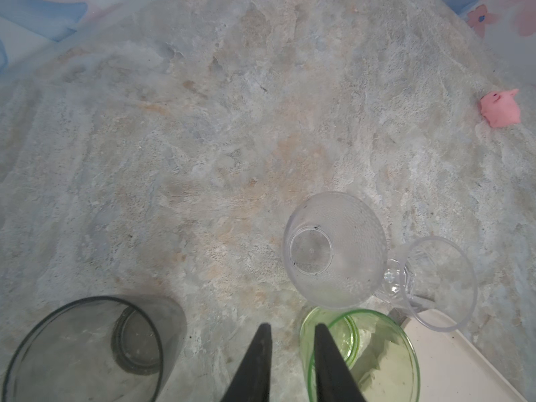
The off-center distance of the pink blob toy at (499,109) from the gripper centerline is 10 in to the right.
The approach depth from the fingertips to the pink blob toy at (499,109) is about 9 in.
